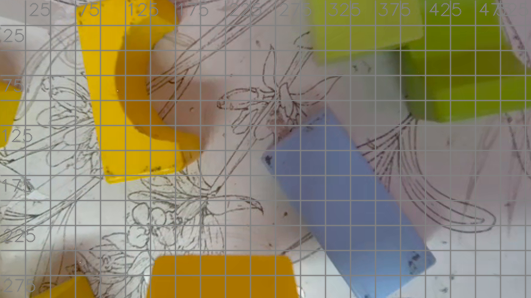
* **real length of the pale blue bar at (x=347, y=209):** 6.1 centimetres
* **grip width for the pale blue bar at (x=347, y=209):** 2.9 centimetres
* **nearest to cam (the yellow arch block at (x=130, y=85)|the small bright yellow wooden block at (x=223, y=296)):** The small bright yellow wooden block
